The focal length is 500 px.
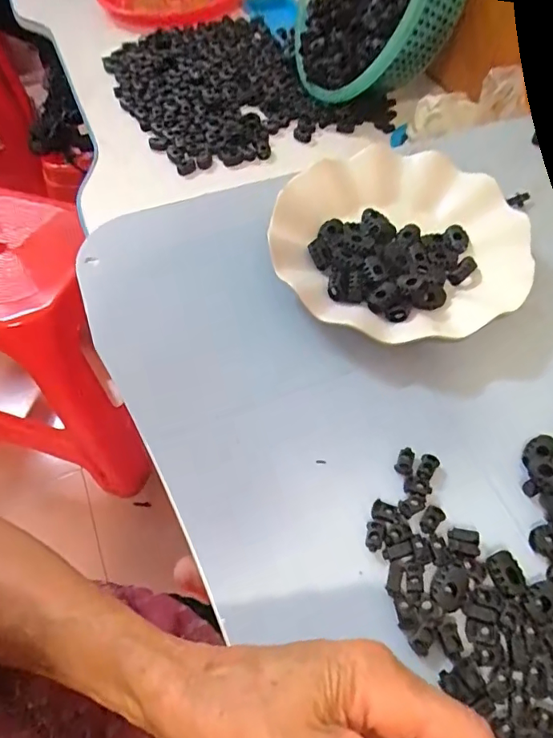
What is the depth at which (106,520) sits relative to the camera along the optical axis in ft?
3.490

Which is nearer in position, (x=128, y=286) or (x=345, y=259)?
(x=345, y=259)

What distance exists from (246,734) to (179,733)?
1.14 inches

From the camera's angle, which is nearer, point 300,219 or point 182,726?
point 182,726

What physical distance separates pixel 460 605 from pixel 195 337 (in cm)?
35.1

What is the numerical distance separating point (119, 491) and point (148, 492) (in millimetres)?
60

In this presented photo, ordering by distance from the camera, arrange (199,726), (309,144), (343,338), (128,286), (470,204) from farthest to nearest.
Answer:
(309,144) → (128,286) → (470,204) → (343,338) → (199,726)

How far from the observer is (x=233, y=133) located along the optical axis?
0.566 m

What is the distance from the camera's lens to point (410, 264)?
0.346 m

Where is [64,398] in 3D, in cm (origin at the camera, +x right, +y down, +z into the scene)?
(-36.3, 5.0, 86.0)

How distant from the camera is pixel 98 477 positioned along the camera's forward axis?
101.2 cm

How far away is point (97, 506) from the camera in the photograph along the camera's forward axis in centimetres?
105.8

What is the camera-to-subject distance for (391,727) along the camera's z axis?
18.4 centimetres

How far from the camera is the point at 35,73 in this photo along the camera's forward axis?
5.618ft

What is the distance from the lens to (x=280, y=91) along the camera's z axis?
61.4cm

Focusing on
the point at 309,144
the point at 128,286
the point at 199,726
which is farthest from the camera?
the point at 309,144

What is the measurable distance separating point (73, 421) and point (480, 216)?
2.517ft

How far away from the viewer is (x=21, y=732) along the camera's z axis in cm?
27.1

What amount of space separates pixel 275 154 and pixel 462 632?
0.495 m

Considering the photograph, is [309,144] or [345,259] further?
[309,144]

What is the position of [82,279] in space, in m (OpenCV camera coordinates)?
(-0.152, -0.070, 0.394)

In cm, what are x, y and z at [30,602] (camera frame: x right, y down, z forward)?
(-12.0, 11.4, 24.6)
